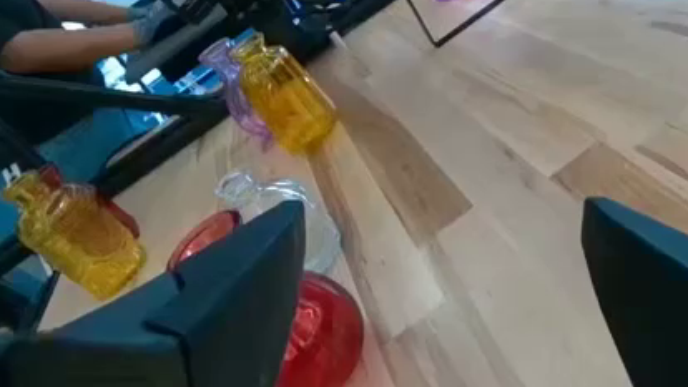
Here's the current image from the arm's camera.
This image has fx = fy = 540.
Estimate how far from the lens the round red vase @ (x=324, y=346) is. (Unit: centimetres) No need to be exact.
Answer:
27
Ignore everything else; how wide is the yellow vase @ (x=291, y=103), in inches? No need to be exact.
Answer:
2
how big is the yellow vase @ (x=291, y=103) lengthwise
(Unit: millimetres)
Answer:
116
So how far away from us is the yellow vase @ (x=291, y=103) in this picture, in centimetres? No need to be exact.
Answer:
50
